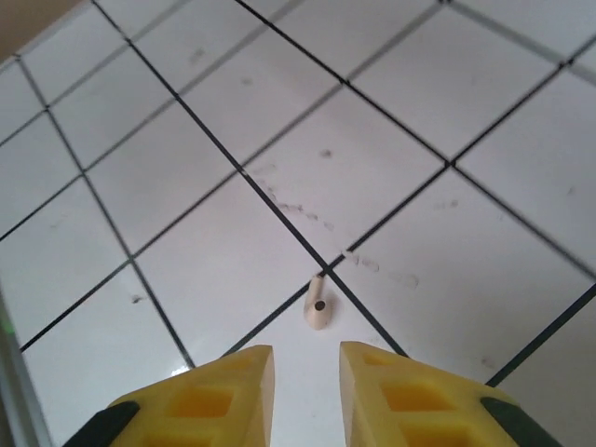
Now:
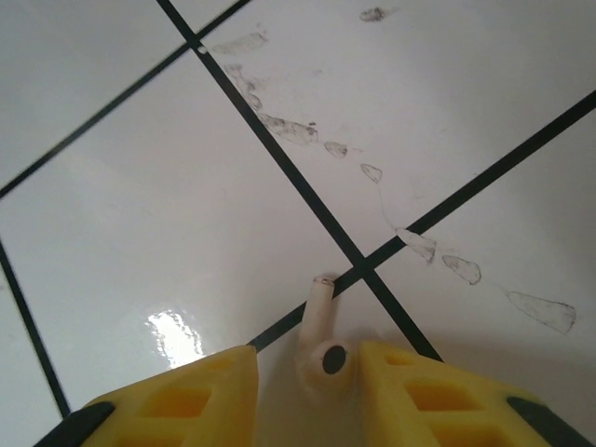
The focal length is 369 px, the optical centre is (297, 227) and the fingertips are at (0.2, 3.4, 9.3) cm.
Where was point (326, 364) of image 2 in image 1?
[316, 306]
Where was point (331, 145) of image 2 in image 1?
[310, 215]
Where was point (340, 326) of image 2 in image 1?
[320, 295]
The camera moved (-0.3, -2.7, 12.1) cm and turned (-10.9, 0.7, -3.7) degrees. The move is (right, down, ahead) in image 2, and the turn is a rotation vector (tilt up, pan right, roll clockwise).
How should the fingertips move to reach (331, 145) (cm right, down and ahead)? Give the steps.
Same point in image 1: (310, 215)
Lens distortion: small
With the camera's turn undone = (310, 215) rotated by (10.9, -0.7, 3.7) degrees = (309, 144)
Parallax in x = 309 - 331 = -22 px
Pixels from centre = 309 - 297 = 12 px
Depth = (focal length × move right - pixels from centre × move ahead) / parallax = (369 × (-0.3) - 12 × 12.1) / (-22) = (-110.7 - 145.2) / (-22) = -255.9 / (-22) = 11.6 cm
Right of the camera = (x - centre x) × depth / focal length = (331 - 297) × 11.6 / 369 = 1.1 cm
Down from the camera = (y - centre y) × depth / focal length = (145 - 227) × 11.6 / 369 = -2.6 cm
Offset = (right, down, depth) - fingertips = (1.1, -2.6, 11.6) - (0.2, 3.4, 9.3) = (0.9, -6.0, 2.3) cm
Would closing now pinch that exact spot? no
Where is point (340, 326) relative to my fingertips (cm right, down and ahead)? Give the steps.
Same point in image 1: (320, 295)
Lens distortion: small
With the camera's turn undone = (320, 295) rotated by (10.9, -0.7, 3.7) degrees = (313, 225)
Parallax in y = 225 - 326 = -101 px
Pixels from centre = 225 - 227 = -2 px
Depth = (focal length × move down - pixels from centre × move ahead) / parallax = (369 × (-2.7) - (-2) × 12.1) / (-101) = (-996.3 - (-24.2)) / (-101) = -972.1 / (-101) = 9.6 cm
Right of the camera = (x - centre x) × depth / focal length = (340 - 297) × 9.6 / 369 = 1.1 cm
Down from the camera = (y - centre y) × depth / focal length = (326 - 227) × 9.6 / 369 = 2.6 cm
Offset = (right, down, depth) - fingertips = (1.1, 2.6, 9.6) - (0.2, 3.4, 9.3) = (0.9, -0.8, 0.3) cm
Would closing now pinch that exact spot? maybe
